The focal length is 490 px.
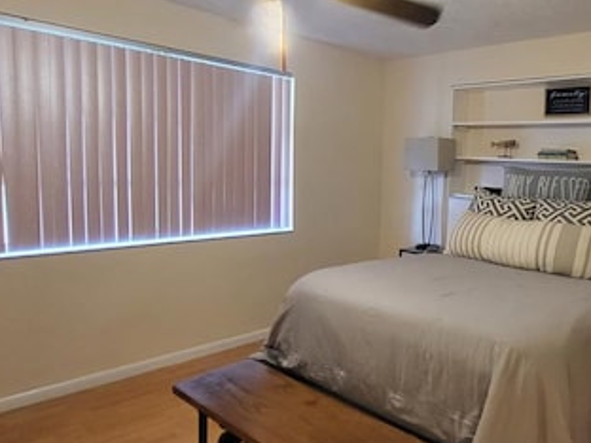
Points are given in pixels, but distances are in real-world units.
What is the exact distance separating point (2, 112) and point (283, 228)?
1778mm

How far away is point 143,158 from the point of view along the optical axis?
326cm

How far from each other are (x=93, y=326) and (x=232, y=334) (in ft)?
2.87

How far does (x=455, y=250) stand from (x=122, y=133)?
207cm

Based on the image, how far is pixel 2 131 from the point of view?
2.86 metres

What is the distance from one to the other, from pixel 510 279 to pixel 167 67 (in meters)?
2.40

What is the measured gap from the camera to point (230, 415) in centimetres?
188

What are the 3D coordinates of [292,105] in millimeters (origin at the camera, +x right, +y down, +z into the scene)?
(19, -867, 3779)

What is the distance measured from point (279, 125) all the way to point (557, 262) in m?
2.25

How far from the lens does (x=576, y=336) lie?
5.15 ft

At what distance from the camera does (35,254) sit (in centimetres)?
299

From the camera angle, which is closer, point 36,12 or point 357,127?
point 36,12

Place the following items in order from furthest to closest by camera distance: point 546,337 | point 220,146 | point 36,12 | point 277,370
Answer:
point 220,146 > point 36,12 > point 277,370 > point 546,337

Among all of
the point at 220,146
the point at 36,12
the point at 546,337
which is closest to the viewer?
the point at 546,337

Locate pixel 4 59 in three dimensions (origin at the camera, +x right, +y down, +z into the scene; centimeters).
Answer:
(-135, -79, 283)

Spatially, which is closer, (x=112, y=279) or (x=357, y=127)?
(x=112, y=279)

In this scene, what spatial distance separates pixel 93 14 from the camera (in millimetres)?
2991

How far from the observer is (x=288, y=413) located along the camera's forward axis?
1.86 meters

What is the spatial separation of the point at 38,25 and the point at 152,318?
1706mm

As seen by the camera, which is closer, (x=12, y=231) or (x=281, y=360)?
(x=281, y=360)

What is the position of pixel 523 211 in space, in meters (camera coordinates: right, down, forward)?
(1.36, -0.06, 2.70)

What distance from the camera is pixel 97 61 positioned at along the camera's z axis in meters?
3.07

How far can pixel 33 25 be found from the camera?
2866 millimetres
